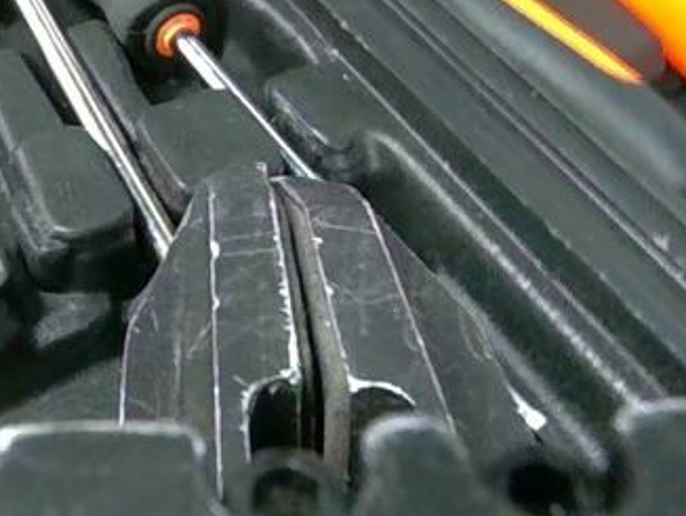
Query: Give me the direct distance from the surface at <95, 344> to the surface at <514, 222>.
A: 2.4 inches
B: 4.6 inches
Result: A
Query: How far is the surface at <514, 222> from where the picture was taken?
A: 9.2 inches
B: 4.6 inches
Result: B
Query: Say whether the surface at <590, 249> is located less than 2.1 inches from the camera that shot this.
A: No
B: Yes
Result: A
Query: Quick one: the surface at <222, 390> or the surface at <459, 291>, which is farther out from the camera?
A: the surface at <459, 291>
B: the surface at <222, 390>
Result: A
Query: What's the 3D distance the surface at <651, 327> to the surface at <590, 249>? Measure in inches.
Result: 0.5 inches
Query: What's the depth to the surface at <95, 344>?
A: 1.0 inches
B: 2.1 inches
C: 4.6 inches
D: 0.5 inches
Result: C
